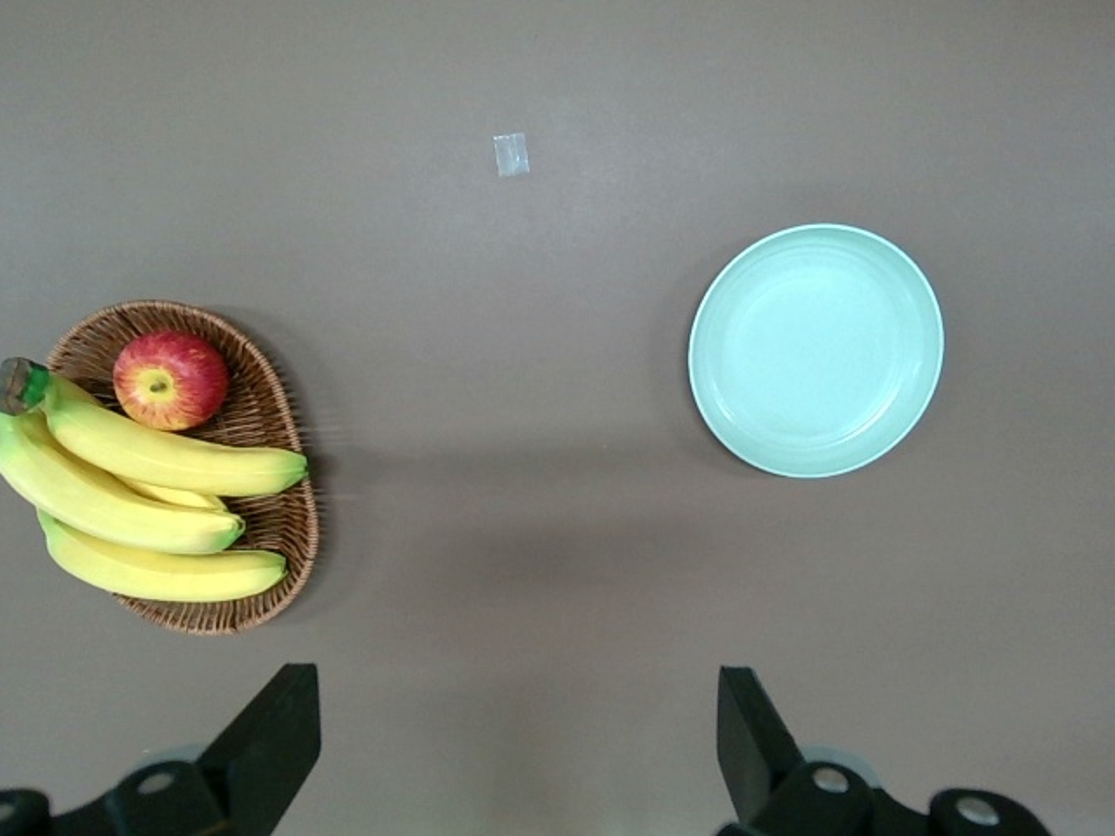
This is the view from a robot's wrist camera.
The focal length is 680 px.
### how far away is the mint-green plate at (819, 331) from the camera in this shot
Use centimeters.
about 53.2cm

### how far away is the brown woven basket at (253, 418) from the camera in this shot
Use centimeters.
about 54.3cm

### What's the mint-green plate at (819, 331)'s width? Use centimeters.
about 19.5cm

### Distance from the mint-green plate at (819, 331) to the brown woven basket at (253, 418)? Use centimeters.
about 45.8cm

